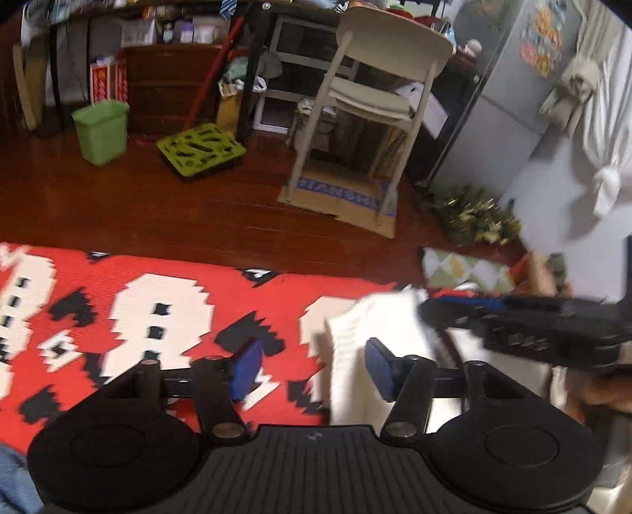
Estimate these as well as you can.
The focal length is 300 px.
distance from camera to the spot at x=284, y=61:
116.6 cm
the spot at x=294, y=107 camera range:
136.0 cm
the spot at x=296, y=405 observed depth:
16.1 cm
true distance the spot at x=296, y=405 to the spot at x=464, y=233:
130.6 cm
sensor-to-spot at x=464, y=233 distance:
123.1 cm
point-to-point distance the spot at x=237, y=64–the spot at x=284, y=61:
25.9 cm
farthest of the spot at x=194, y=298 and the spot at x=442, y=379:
the spot at x=194, y=298
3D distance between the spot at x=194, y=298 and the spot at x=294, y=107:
147.6 cm
